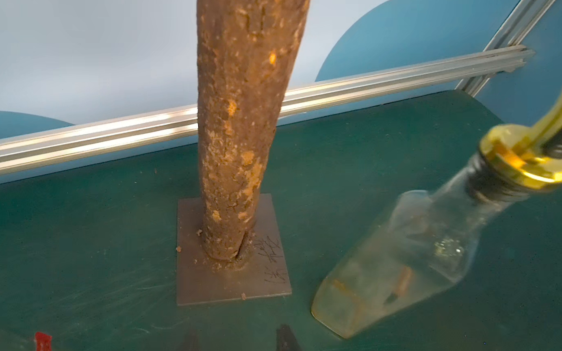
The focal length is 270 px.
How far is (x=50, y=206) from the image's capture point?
1.095 feet

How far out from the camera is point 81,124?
35.6 cm

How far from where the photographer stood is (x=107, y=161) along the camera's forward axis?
0.393 m

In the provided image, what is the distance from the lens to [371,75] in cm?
51.2

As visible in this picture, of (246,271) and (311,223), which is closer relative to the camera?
(246,271)

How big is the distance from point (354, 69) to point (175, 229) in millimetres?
404

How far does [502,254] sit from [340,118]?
0.997ft

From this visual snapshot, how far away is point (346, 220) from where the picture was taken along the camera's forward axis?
420mm

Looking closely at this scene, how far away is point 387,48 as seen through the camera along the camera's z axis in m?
0.520

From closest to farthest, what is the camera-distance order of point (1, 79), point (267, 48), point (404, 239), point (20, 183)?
point (267, 48) < point (404, 239) < point (1, 79) < point (20, 183)

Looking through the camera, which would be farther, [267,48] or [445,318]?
[445,318]

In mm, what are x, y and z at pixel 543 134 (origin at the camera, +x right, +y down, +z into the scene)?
(110, -17, 138)

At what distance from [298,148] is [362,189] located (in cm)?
11.9

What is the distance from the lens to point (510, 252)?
448 millimetres

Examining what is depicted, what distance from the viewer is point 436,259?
18.8cm

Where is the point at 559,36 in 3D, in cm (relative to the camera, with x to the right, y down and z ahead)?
(47.5, -22.8, 57.1)

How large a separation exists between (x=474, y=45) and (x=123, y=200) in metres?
0.707

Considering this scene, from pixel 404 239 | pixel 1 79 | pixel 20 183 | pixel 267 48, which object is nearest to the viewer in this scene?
pixel 267 48

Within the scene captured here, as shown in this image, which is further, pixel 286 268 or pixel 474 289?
pixel 474 289

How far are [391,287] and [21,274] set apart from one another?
39.9 cm

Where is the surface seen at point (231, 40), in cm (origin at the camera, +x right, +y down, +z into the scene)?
(-2.4, -5.8, 12.4)

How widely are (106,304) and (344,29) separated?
0.492m

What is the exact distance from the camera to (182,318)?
298 millimetres
